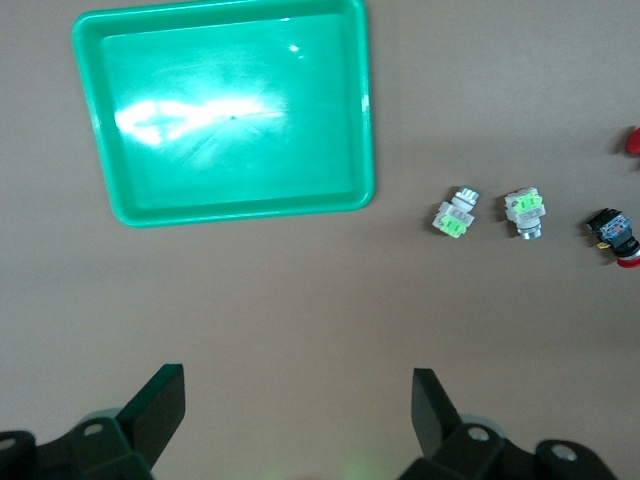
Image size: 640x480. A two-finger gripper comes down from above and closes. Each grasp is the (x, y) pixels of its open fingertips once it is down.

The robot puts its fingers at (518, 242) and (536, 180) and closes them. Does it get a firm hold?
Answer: Yes

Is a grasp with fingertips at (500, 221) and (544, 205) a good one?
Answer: Yes

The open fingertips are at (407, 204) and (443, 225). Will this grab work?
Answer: No

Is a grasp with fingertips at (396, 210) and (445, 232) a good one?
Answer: No

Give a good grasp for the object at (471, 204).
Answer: [[433, 193], [476, 224]]

